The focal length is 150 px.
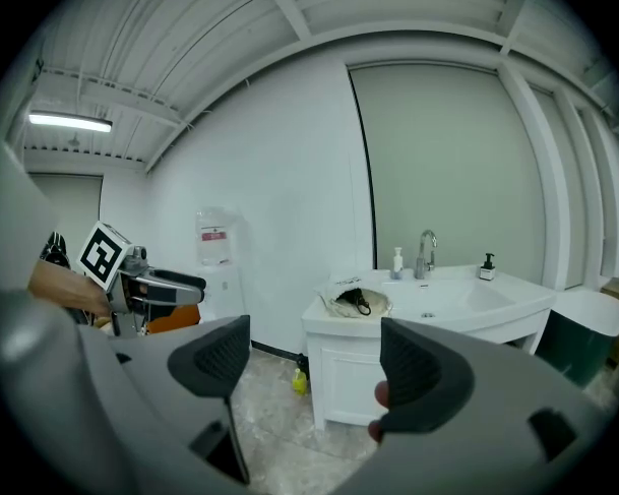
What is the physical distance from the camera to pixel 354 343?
446 millimetres

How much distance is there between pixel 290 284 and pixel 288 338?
49.5 centimetres

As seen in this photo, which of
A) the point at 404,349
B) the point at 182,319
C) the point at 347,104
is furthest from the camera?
the point at 182,319

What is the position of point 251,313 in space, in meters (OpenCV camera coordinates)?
(-0.526, 0.602, 1.291)

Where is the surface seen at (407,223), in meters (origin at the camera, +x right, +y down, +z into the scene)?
(0.642, -0.158, 0.901)

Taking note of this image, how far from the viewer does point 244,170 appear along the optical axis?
119.2cm

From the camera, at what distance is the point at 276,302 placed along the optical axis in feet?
3.816

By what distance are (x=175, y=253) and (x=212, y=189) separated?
1291 millimetres

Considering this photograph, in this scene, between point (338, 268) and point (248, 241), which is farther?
point (248, 241)

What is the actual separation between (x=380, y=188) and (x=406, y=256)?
0.489m

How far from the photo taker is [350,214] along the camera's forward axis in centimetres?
89.6

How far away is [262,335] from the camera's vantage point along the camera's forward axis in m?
1.270

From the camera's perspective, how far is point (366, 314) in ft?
1.542

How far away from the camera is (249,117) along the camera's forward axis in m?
1.149

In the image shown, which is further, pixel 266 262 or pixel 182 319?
pixel 182 319

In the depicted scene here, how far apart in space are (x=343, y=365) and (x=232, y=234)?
1260mm

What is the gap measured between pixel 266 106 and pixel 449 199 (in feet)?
5.477

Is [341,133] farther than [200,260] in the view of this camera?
No

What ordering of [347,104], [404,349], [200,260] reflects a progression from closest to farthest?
[404,349]
[347,104]
[200,260]

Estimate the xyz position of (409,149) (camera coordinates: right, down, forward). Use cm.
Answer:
(69.1, -67.6, 83.9)

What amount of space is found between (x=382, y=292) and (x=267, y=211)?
0.949 metres

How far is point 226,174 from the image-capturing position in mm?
1287

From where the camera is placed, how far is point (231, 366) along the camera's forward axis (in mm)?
62
